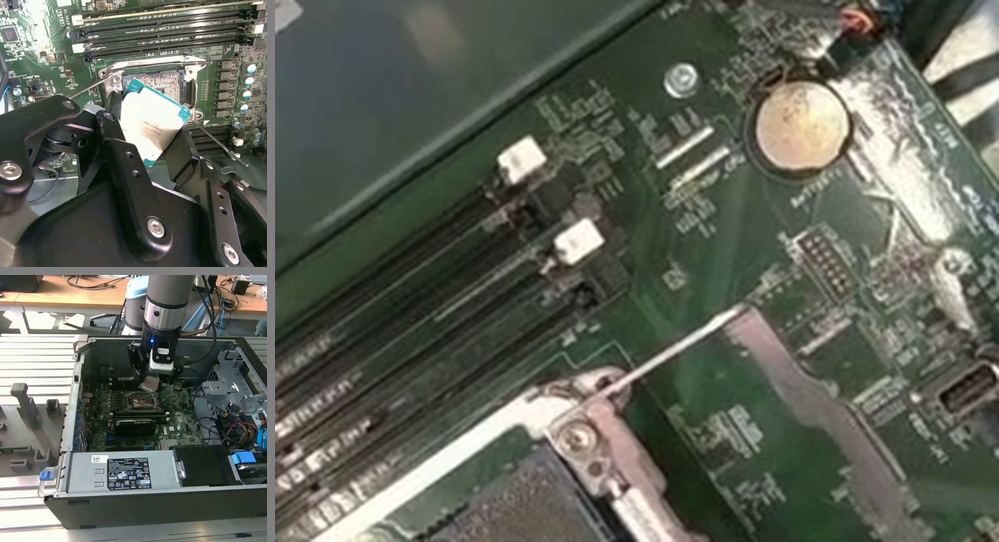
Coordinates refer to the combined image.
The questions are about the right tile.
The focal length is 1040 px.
Operator: Is the spot at pixel [992, 469] nearer to the point the photo was taken from than the spot at pixel [278, 164]?
Robot: no
Operator: distance the spot at pixel [371, 108] and the spot at pixel [810, 54]
Robot: roughly 11 centimetres
Operator: How far does the camera sit from the spot at pixel [318, 188]?
Robot: roughly 20 centimetres
Operator: For this image, is the camera closer to the spot at pixel [371, 108] or not, when compared with the spot at pixel [810, 54]?
Robot: yes
